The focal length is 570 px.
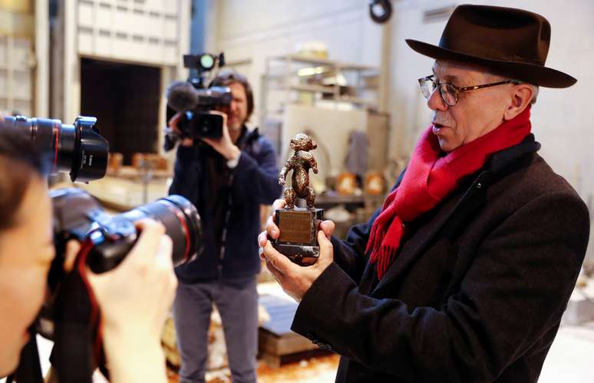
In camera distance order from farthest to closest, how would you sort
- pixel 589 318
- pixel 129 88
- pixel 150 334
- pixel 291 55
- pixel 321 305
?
pixel 129 88, pixel 291 55, pixel 589 318, pixel 321 305, pixel 150 334

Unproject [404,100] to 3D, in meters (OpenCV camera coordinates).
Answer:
(1.44, -1.22, 7.56)

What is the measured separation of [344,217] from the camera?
21.4 ft

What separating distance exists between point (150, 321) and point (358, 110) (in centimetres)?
685

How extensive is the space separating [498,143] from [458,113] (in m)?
0.11

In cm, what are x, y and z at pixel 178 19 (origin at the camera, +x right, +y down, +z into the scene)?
(-160, -232, 763)

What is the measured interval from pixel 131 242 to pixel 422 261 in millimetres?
717

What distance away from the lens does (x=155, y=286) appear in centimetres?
71

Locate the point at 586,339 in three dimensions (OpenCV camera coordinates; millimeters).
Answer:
(2009, 1027, 3920)

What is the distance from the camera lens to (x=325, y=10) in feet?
28.3

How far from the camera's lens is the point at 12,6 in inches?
299

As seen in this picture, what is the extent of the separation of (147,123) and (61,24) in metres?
5.17

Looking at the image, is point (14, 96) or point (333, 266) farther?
point (14, 96)

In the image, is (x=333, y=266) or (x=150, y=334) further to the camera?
(x=333, y=266)

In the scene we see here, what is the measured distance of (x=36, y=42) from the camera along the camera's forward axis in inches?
295

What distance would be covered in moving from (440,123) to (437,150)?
9 centimetres

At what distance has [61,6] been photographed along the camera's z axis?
7301mm

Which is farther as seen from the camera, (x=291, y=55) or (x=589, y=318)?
(x=291, y=55)

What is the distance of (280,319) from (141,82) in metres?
10.1

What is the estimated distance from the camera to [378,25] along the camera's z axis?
7703 millimetres

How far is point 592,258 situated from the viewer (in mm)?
5328

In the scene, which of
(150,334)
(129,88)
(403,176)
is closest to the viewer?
(150,334)

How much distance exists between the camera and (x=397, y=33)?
24.9 feet
